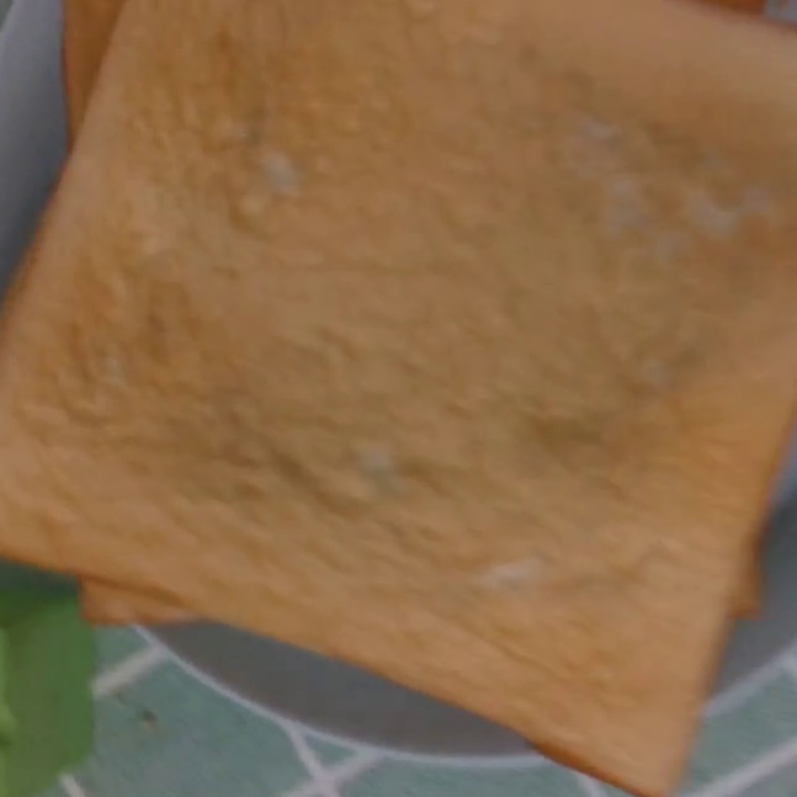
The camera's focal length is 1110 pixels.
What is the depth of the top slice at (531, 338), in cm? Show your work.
Physical size ≈ 12.4 cm
Edge pixels: (66, 170), (791, 433)
Apparent size = √((791 - 66)² + (433 - 170)²) = 771 px
Depth = focal length · physical size / apparent size = 1110 · 12.4 / 771 = 17.9 cm
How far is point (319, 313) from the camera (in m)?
0.18
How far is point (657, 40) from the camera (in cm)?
17.3
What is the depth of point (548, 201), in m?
0.18
